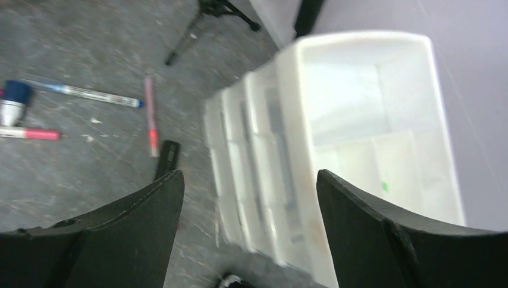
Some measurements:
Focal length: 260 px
Q1. Cutting the photo along a vertical line between the blue-capped marker at (16, 89) and the pink-ended marker at (148, 81), which half, left or right, would the blue-capped marker at (16, 89) end up in? Answer in JSON.
A1. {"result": "left"}

Q2. After a quarter turn clockwise, is the blue-capped marker at (16, 89) above or below the pink-ended marker at (148, 81)? Answer in JSON.
A2. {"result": "above"}

